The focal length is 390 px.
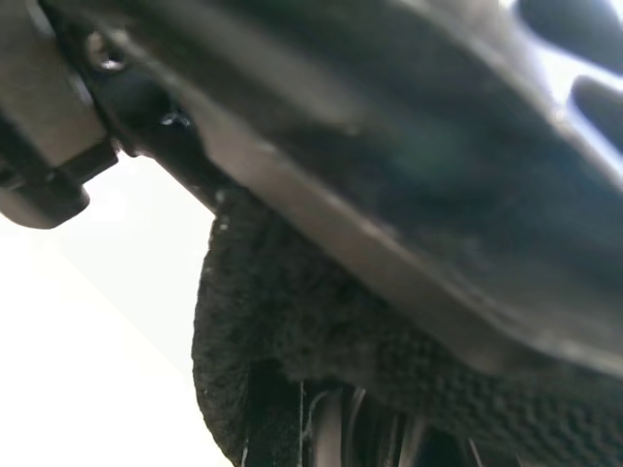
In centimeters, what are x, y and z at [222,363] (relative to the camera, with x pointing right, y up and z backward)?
(-1.7, -2.6, -7.6)

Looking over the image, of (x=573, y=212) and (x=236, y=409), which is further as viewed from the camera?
(x=236, y=409)

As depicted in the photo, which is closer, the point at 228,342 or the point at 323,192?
the point at 323,192

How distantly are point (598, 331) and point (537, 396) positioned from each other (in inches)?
0.50

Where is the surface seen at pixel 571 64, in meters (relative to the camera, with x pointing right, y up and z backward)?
(0.052, 0.033, -0.075)

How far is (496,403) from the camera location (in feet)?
0.188

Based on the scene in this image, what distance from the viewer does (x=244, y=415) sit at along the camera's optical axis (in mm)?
75

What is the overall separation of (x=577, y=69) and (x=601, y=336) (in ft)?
0.174

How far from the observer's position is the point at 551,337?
52mm

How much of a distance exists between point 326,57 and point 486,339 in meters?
0.043

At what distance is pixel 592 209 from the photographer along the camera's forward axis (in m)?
0.048

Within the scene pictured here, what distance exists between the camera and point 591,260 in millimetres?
48

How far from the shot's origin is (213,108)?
4.9 centimetres

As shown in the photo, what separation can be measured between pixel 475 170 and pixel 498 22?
2.7cm

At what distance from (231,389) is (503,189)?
62 mm

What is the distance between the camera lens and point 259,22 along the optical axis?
4.7cm

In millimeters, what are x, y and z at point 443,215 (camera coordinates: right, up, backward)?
(20, 3, -56)

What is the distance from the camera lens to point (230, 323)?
69mm

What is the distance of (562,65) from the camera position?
0.238 feet

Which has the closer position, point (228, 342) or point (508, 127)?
point (508, 127)
